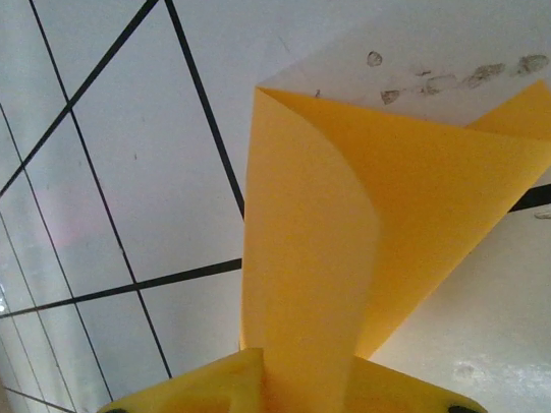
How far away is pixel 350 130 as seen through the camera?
0.098m

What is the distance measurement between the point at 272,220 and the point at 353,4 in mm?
56

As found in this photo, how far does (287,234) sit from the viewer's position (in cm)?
9.7

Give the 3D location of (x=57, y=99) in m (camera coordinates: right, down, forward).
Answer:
(-0.117, -0.058, 0.217)

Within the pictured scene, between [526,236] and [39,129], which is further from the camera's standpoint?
[39,129]

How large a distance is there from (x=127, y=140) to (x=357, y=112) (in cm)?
11.8

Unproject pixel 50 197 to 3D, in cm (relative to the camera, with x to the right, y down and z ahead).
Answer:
(-14.5, -0.6, 25.8)

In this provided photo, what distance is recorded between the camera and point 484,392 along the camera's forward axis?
99 mm

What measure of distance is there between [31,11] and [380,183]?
21.6 cm

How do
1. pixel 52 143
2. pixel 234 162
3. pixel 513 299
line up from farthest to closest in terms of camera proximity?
pixel 52 143
pixel 234 162
pixel 513 299

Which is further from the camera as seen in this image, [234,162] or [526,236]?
[234,162]

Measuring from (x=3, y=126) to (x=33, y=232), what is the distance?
78mm

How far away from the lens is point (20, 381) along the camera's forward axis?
1.554ft

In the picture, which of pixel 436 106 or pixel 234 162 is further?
pixel 234 162

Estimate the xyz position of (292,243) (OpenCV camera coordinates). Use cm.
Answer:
(0.4, 0.9, 9.5)

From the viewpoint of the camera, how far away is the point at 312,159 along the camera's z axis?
9.9cm

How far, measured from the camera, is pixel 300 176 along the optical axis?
100 millimetres

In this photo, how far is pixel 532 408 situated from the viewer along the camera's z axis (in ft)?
0.302

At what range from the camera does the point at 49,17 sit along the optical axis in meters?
0.200

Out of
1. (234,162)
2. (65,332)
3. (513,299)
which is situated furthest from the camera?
(65,332)

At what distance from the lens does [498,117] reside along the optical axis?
82mm

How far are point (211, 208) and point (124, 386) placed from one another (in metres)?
0.173

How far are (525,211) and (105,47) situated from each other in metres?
0.168
